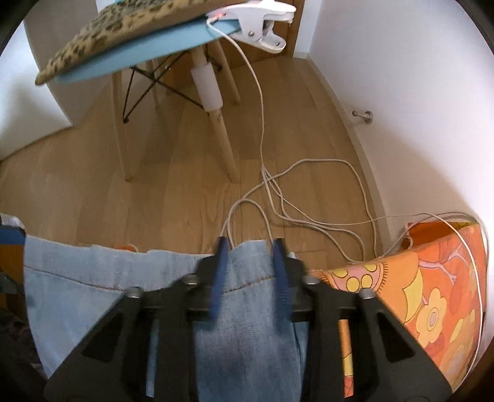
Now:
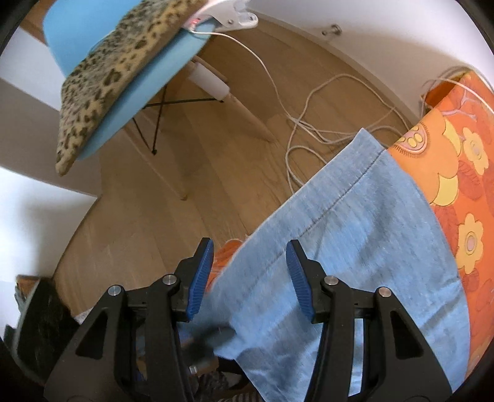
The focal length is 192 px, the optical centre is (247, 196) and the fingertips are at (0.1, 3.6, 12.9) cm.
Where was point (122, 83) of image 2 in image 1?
[117, 36]
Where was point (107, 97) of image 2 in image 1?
[99, 41]
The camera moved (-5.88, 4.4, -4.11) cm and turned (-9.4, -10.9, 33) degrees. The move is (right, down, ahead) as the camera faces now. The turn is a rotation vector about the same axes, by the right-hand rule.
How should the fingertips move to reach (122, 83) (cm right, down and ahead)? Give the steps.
Match in image 1: (117, 36)
Lens distortion: too large to triangulate
Estimated depth ≈ 18.1 cm
Right of the camera ≈ -16.7 cm
Down from the camera ≈ -15.0 cm
From the fingertips = (right, down, depth) − fingertips = (-16.7, -15.0, 18.1) − (0.1, 3.6, 12.9) = (-16.8, -18.6, 5.2) cm
Is that point where the fingertips would close? no
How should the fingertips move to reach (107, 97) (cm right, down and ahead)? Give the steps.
Match in image 1: (99, 41)
Lens distortion: too large to triangulate
Estimated depth ≈ 18.2 cm
Right of the camera ≈ -19.0 cm
Down from the camera ≈ -13.5 cm
From the fingertips = (right, down, depth) − fingertips = (-19.0, -13.5, 18.2) − (0.1, 3.6, 12.9) = (-19.1, -17.1, 5.3) cm
Is that point where the fingertips would close? no
